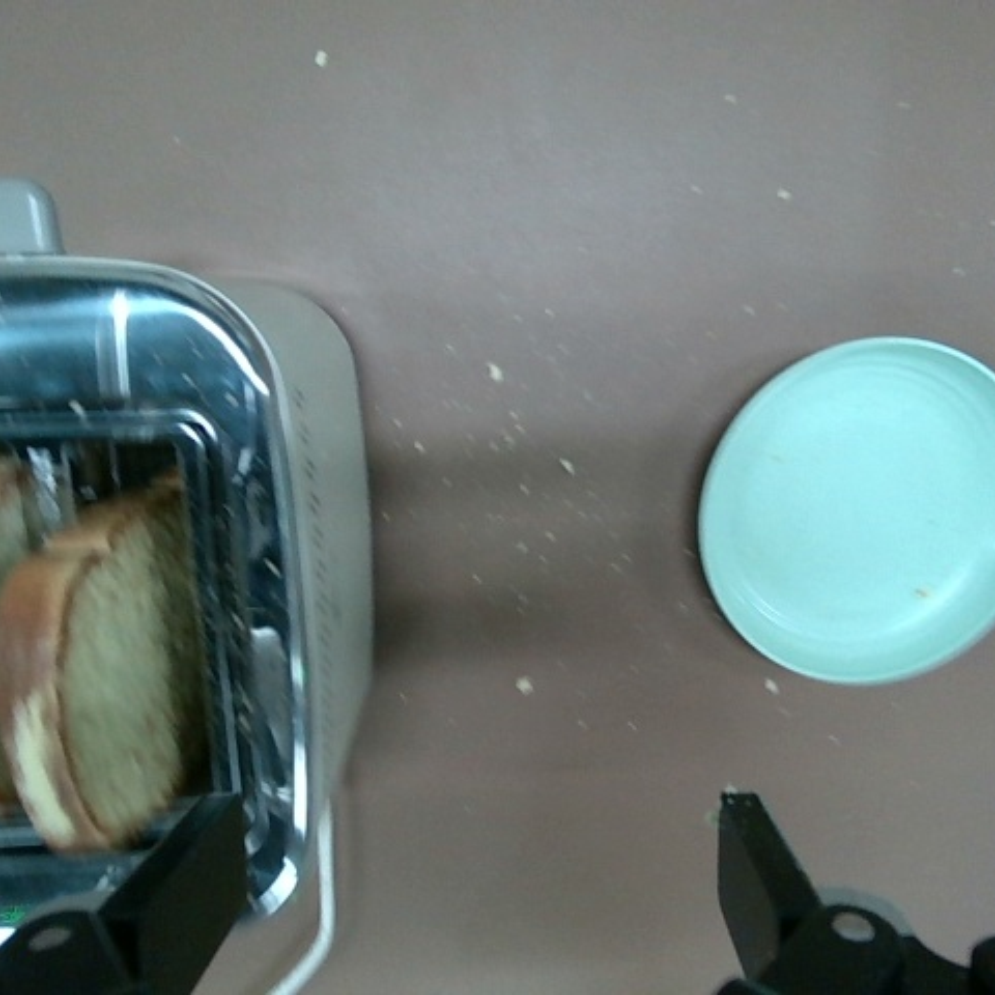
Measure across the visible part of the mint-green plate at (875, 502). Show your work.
Physical span ≈ 20.1 cm
Edge pixels: (873, 338), (873, 683)
Span in pixels = 683 − 338 = 345 px
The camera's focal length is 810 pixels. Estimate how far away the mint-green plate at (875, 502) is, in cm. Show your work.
Distance = focal length × physical span ÷ span in pixels = 810 × 20.1 ÷ 345 = 47.2 cm
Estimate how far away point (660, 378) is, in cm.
44.6
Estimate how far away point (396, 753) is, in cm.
48.7
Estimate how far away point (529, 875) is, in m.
0.513
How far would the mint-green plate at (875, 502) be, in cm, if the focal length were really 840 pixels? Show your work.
Distance = focal length × physical span ÷ span in pixels = 840 × 20.1 ÷ 345 = 48.9 cm
